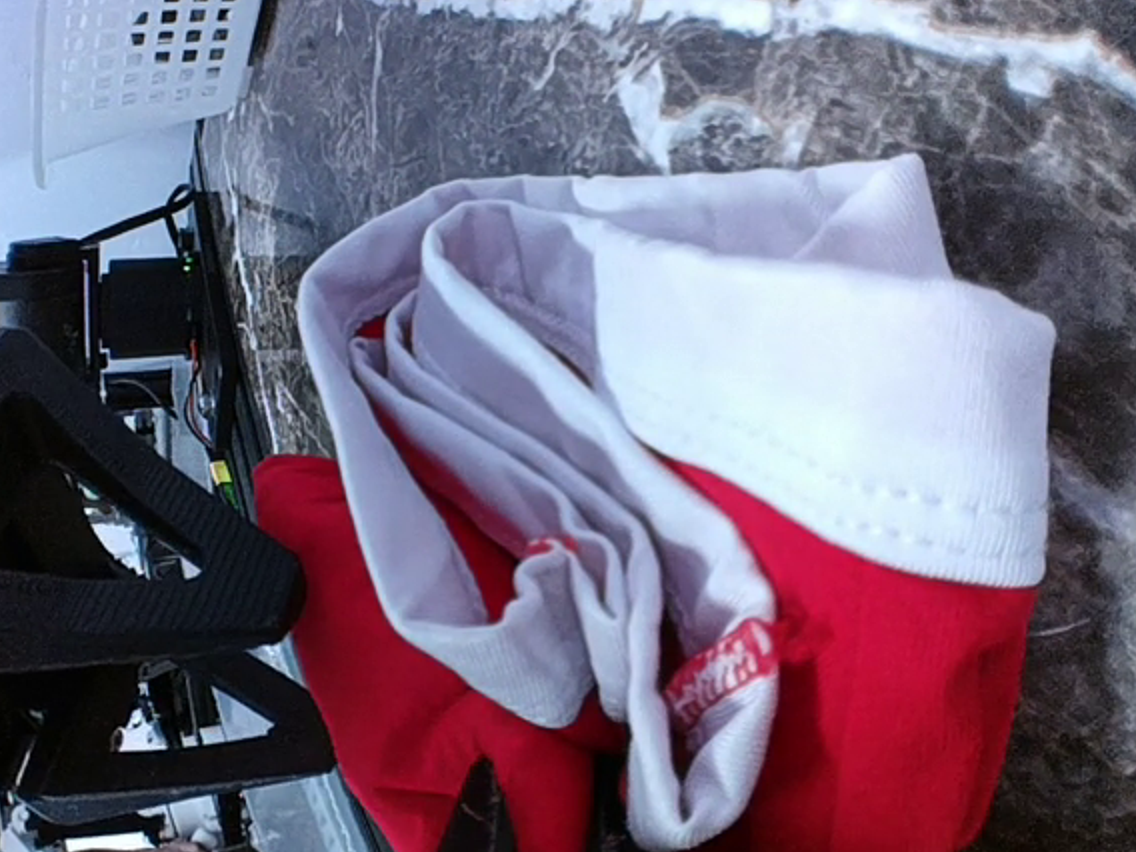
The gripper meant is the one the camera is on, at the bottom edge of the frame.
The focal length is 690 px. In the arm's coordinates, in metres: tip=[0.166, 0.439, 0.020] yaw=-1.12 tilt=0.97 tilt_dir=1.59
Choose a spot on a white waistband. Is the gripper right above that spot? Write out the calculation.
White waistband: at (805, 373)
Where the gripper would land: (618, 788)
Error right in the picture ~ 0.044 m
Error up in the picture ~ 0.063 m
Picture right, in the arm's axes = (cos(yaw), sin(yaw)) = (cos(-1.12), sin(-1.12)) = (0.436, -0.900)
Picture up, in the arm's axes = (-sin(yaw), cos(yaw)) = (0.900, 0.436)
Move = error right * picture right + error up * picture up = 0.044 * (0.436, -0.900) + 0.063 * (0.900, 0.436) = (0.076, -0.012) m
Goal = tip + move = (0.166, 0.439) + (0.076, -0.012) = (0.242, 0.427) m
Length of the move = sqrt(0.076**2 + (-0.012)**2) = 0.077 m
Lined up (within 0.02 m)? 0.077 >= 0.02, so no
